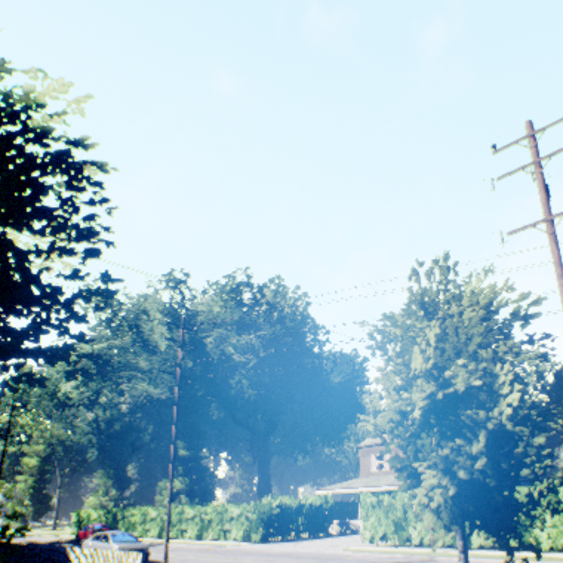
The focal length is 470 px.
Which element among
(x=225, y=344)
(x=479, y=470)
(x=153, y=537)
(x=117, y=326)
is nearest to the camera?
(x=479, y=470)

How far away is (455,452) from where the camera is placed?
708 centimetres

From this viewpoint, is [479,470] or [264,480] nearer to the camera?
[479,470]

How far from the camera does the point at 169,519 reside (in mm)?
20891

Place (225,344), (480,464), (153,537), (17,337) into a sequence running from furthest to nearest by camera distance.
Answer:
(225,344) → (153,537) → (480,464) → (17,337)

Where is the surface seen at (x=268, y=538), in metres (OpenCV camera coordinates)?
(-0.91, 20.31, 35.31)

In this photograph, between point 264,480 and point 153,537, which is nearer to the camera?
point 153,537

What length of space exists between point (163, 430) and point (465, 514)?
7580cm

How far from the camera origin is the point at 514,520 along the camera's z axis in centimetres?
749

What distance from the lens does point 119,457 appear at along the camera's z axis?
75753 mm

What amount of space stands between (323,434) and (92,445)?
35.8 m

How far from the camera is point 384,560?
20866mm

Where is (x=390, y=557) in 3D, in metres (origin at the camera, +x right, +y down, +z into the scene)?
(5.51, 14.04, 21.90)

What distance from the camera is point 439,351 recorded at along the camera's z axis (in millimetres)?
8101

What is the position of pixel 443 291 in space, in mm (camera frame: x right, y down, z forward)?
(3264, 244, 9142)

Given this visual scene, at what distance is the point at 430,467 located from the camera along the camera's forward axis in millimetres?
7226

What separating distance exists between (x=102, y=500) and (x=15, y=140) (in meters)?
81.9

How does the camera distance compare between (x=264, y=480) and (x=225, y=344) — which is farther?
(x=264, y=480)

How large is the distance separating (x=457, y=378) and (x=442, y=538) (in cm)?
308

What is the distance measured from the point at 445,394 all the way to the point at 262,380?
5716 cm

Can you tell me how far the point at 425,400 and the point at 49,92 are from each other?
641 centimetres

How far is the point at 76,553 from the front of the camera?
2082cm

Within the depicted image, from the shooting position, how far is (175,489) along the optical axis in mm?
64815
